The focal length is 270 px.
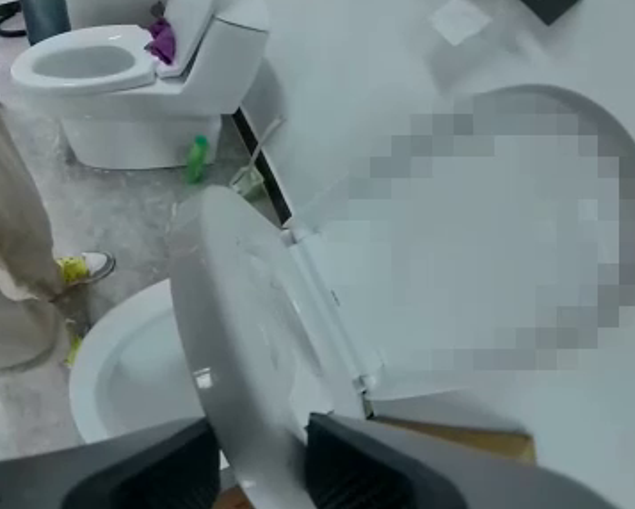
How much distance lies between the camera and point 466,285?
1.263 ft

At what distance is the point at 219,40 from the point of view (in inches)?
21.92

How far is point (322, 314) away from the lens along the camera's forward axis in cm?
49.8

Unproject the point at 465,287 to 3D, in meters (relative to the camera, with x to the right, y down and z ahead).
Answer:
(0.222, 0.045, 0.387)

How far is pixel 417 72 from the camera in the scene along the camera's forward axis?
1.793 feet

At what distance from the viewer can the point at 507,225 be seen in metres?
0.34

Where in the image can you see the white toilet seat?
(233,339)

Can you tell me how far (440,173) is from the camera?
14.87 inches

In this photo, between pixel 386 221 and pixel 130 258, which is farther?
pixel 130 258

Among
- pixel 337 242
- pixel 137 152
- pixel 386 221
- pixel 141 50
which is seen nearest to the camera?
pixel 386 221

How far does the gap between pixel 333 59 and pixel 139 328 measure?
835 millimetres

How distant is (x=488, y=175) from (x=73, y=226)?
3.526 ft

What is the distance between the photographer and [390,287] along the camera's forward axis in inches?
18.24

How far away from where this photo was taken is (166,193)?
0.89 m

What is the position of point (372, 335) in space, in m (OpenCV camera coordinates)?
(0.108, 0.152, 0.501)

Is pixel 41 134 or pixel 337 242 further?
pixel 41 134

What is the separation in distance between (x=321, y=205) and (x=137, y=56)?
0.75 m

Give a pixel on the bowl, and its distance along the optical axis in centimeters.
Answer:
[116, 374], 36.7 centimeters

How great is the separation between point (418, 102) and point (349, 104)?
0.692 ft
